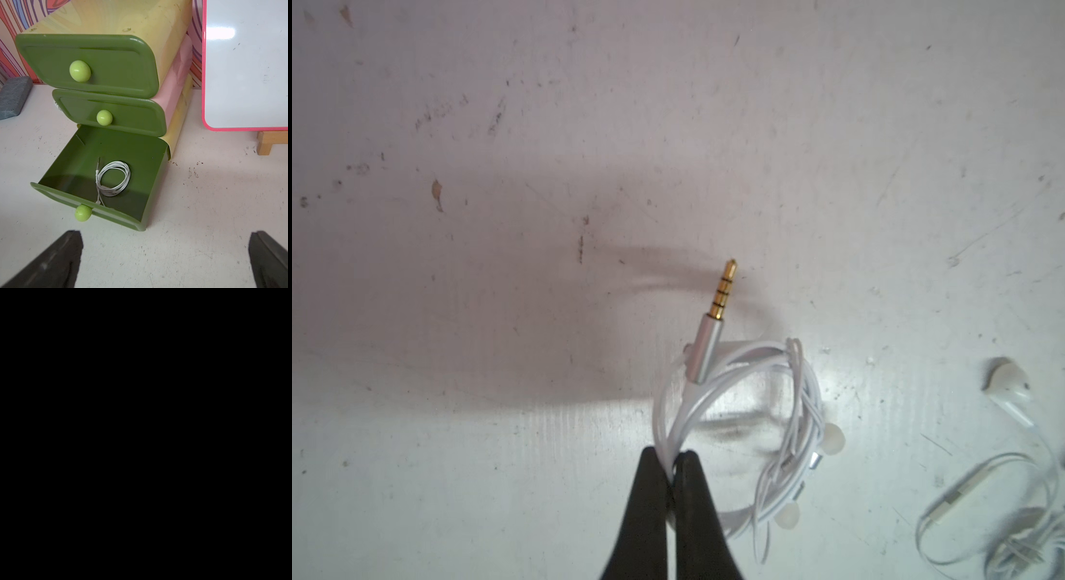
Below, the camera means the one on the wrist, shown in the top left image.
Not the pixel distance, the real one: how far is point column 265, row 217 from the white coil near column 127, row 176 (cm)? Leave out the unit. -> 24.0
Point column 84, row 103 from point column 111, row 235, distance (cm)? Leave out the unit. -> 20.3
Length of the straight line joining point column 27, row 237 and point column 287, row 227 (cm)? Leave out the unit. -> 42.0
